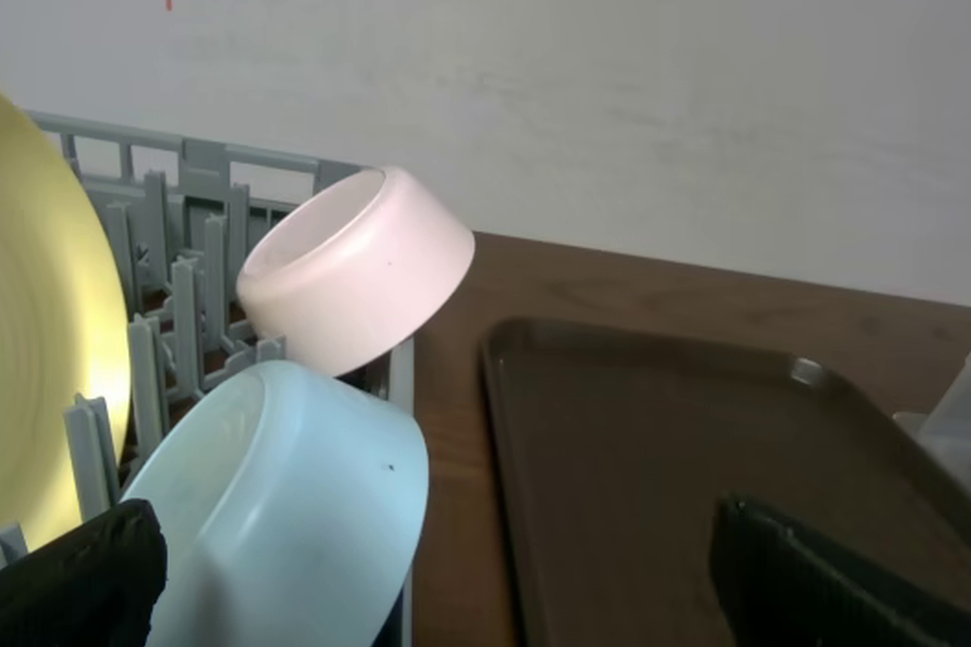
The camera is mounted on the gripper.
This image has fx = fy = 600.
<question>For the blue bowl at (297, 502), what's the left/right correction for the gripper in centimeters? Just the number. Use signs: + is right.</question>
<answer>-3.2</answer>
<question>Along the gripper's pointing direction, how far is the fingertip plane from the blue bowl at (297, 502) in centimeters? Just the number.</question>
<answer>4.2</answer>
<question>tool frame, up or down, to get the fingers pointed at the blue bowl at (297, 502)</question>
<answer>down</answer>
